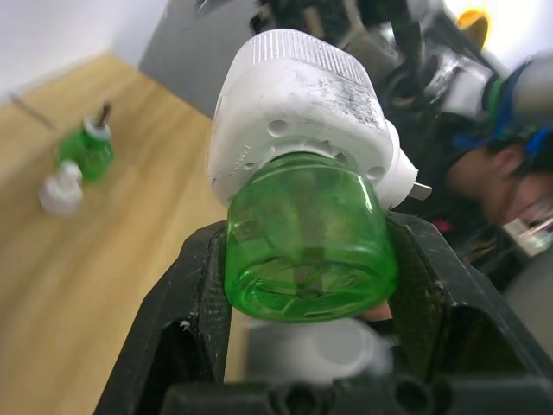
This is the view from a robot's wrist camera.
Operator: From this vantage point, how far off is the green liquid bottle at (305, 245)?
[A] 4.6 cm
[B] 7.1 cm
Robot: B
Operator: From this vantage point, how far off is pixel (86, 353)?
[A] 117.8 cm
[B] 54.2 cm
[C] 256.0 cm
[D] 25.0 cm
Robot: D
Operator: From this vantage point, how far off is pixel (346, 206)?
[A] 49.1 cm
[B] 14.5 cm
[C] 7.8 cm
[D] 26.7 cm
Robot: C
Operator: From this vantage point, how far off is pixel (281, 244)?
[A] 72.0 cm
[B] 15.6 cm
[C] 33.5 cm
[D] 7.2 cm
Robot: D
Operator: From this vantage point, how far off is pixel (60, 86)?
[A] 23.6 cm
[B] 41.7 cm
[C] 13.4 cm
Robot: B
